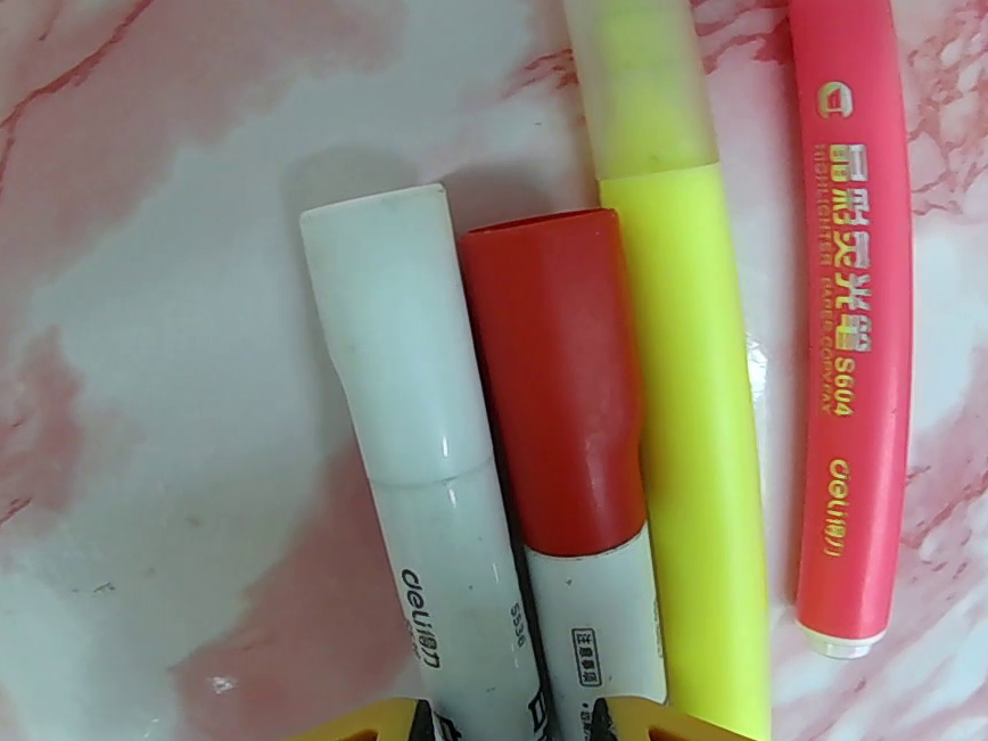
> If the photo were rotated 180 degrees, which side of the yellow highlighter near (634, 39) would the pink highlighter near (846, 51) be on, right or left?
left
> Would a robot be mistaken if it reported that the yellow highlighter near (634, 39) appears right of the pink highlighter near (846, 51) in the camera image?
yes
